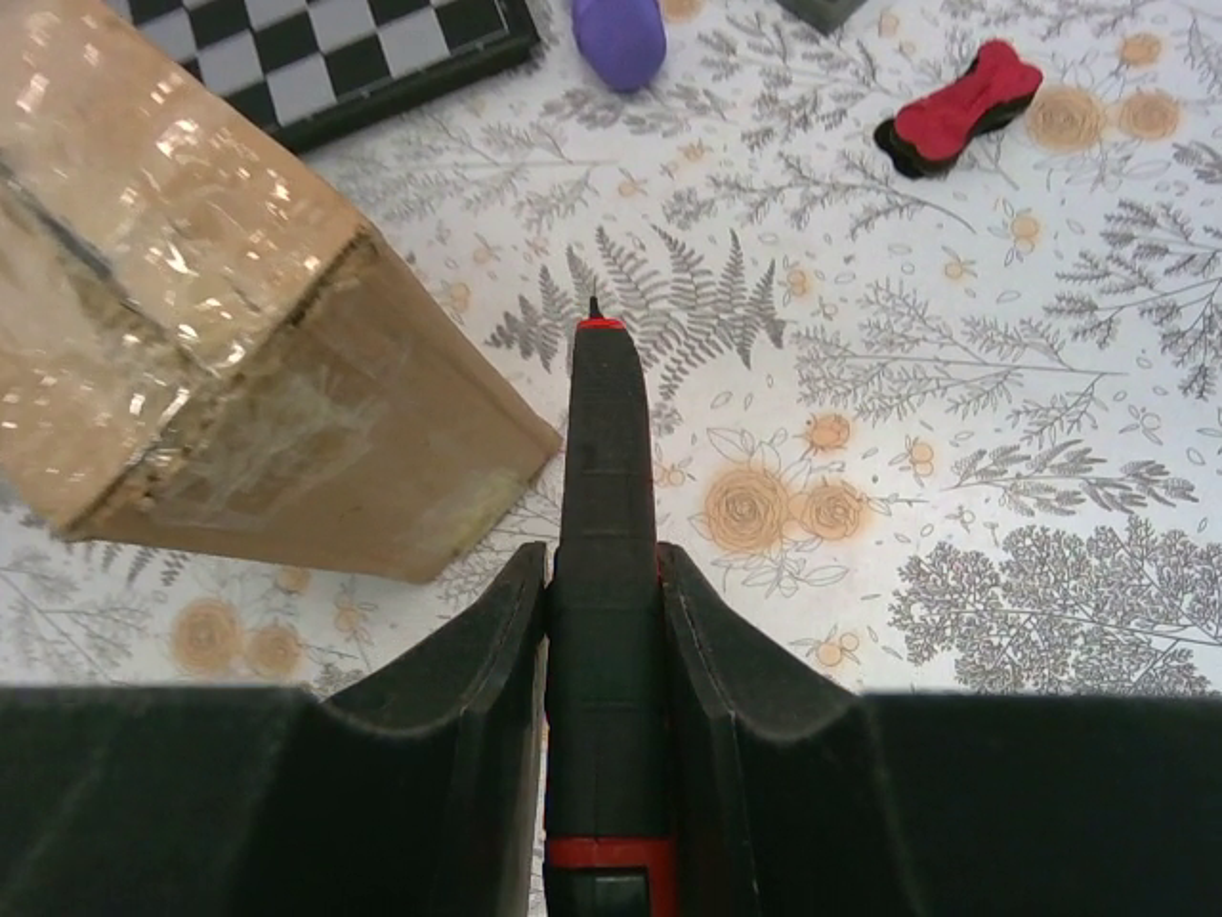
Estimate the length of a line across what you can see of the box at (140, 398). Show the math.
Actual size ≈ 10.2 cm
Edges: (45, 518), (317, 178)
Size in the image = √((317 - 45)² + (518 - 178)²) = 435 px
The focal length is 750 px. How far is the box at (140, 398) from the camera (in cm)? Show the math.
Depth = focal length × actual size / size in the image = 750 × 10.2 / 435 = 17.6 cm
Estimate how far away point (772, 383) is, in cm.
37.9
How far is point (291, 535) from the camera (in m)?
0.241
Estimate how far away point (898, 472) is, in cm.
36.2
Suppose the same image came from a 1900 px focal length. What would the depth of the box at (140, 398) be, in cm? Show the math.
Depth = focal length × actual size / size in the image = 1900 × 10.2 / 435 = 44.6 cm
